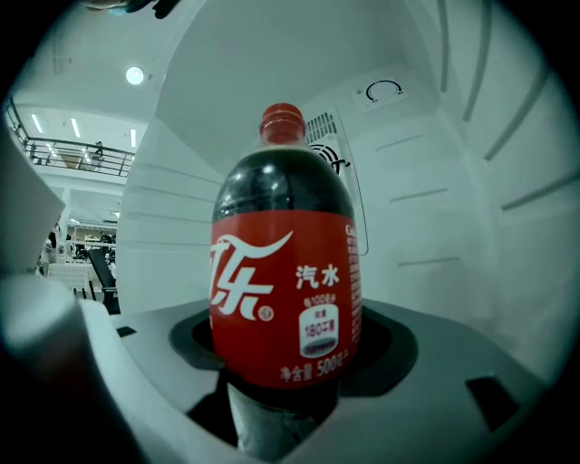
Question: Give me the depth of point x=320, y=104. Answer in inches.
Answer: roughly 6.1 inches

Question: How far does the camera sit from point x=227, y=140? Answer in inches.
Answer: roughly 9.6 inches

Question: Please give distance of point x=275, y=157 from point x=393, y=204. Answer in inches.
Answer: roughly 4.3 inches

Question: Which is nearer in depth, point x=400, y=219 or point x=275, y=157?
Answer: point x=275, y=157

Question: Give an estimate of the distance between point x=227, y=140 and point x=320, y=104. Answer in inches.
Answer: roughly 7.7 inches

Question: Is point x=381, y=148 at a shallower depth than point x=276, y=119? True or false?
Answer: false

